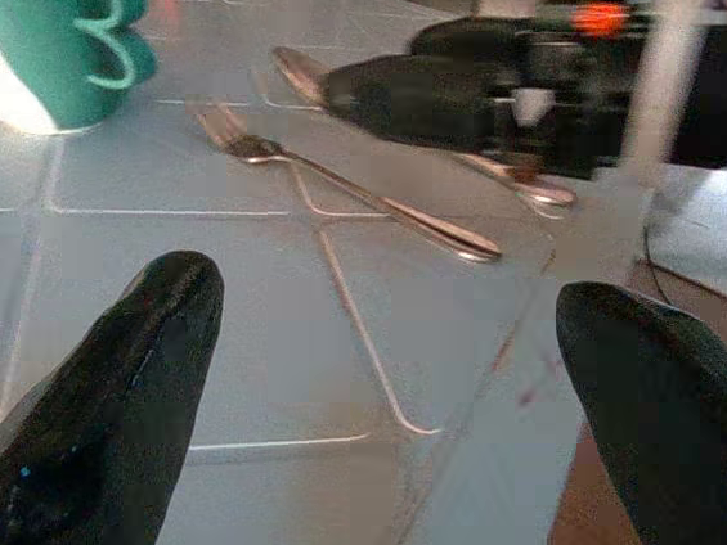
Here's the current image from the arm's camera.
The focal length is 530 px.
What distance separates the point at (x=441, y=427) from the camera?
Options: 15.6 centimetres | 7.8 centimetres
15.6 centimetres
The point at (x=256, y=21) vs the point at (x=506, y=341), which is nearer the lens?
Options: the point at (x=256, y=21) | the point at (x=506, y=341)
the point at (x=506, y=341)
Distance between the point at (x=131, y=210) and the point at (x=53, y=193) please
Options: 2.1 centimetres | 11.8 centimetres | 3.7 centimetres | 6.6 centimetres
3.7 centimetres
Straight-line distance, the point at (x=506, y=341) to the point at (x=441, y=176)?
Options: 11.0 centimetres | 23.0 centimetres
11.0 centimetres
